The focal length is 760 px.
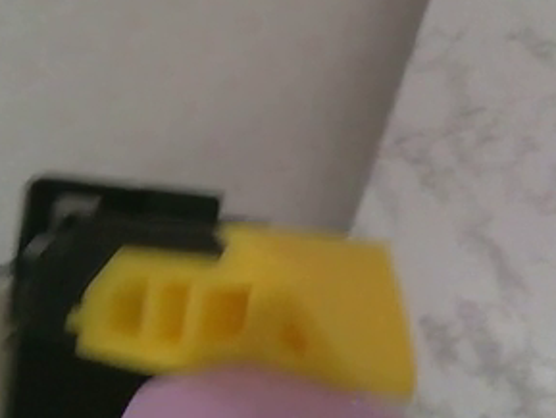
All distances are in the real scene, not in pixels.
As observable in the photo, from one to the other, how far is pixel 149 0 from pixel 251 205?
23.3cm

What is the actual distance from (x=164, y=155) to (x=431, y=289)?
297 millimetres

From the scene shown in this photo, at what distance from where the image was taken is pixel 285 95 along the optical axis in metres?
0.80

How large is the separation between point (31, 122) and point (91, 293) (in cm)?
60.4

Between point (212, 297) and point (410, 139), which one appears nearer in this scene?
point (212, 297)

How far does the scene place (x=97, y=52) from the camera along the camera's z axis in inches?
28.22

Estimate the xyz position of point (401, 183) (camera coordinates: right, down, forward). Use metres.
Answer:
(0.121, -0.025, 0.738)

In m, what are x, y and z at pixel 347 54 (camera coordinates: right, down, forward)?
(0.075, -0.166, 0.813)

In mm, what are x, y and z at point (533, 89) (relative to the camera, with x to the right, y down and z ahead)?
(206, -96, 588)

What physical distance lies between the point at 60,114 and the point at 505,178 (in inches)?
15.86

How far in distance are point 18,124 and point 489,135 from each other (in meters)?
0.42

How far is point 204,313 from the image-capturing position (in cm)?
13.0

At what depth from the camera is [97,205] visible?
0.18 metres

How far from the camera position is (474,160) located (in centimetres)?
64.1

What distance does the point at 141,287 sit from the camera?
0.14m

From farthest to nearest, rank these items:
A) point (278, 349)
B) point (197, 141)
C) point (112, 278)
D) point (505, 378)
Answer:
point (197, 141), point (505, 378), point (112, 278), point (278, 349)

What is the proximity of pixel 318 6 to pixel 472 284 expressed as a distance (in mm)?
341

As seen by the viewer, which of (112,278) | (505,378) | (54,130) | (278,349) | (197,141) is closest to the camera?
(278,349)

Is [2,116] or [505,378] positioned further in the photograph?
[2,116]

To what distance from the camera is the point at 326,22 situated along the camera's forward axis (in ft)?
2.60

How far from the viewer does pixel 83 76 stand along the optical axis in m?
0.72

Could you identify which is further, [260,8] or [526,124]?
[260,8]

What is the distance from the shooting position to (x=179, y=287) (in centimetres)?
13.5
